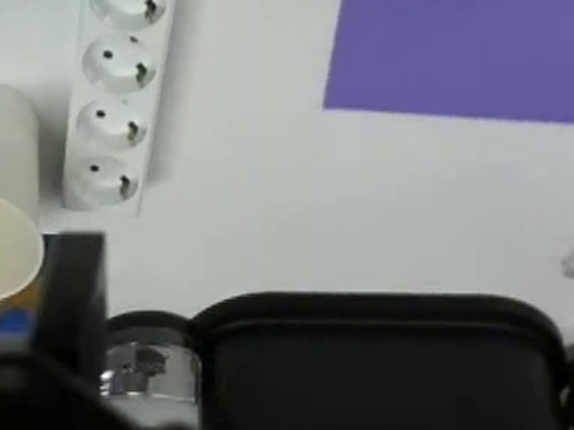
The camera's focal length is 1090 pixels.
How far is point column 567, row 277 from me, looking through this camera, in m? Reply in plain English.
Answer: 0.764 m, roughly.
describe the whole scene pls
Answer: A white tabletop with a white multi-socket power strip at the upper left and a flat purple rectangle at the upper right. A black tray-like object with rounded corners fills much of the bottom, next to a shiny clear or metallic item. At the left edge there are pale, rounded cup-like objects and a dark, blurry part close to the camera.
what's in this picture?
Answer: A close view of a white table with a power strip, a purple sheet or mat, a black tray-like object and some pale cup-like items at the left edge.
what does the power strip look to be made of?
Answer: White plastic
